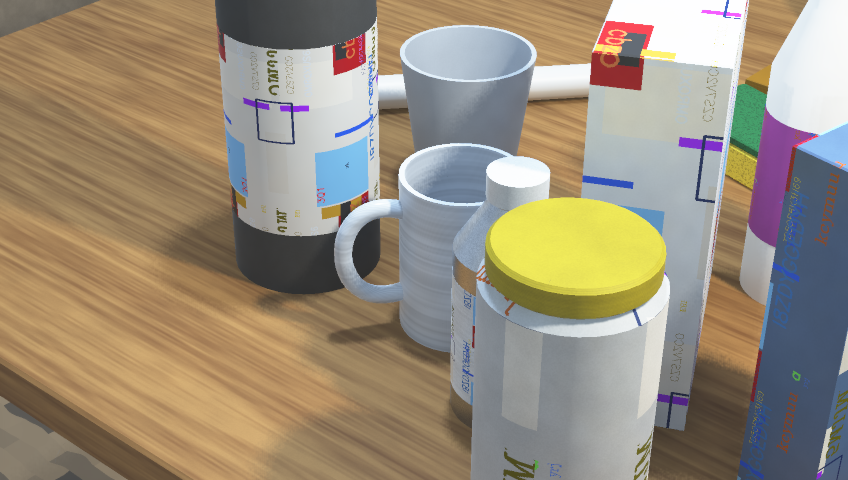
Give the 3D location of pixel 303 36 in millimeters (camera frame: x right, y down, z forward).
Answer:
(-63, -106, 713)

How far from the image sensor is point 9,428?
6.581ft

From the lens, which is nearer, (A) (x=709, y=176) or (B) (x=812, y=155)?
(B) (x=812, y=155)

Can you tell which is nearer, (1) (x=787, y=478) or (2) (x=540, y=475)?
(2) (x=540, y=475)

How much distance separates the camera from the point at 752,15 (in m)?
1.154

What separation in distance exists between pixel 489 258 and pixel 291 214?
0.751ft

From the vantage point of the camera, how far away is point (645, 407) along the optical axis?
0.587 metres

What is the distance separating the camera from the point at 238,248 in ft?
2.662

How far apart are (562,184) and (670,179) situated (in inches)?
11.30

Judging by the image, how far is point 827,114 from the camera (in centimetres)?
71.7

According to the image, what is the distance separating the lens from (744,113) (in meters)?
0.930

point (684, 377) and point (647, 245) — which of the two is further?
point (684, 377)

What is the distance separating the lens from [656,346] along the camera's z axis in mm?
574

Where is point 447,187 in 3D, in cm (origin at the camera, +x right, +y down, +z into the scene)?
(1.3, -3.0, 76.9)

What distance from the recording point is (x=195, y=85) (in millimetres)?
1035

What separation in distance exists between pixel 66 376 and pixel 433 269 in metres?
0.205

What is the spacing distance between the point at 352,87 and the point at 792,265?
10.60 inches
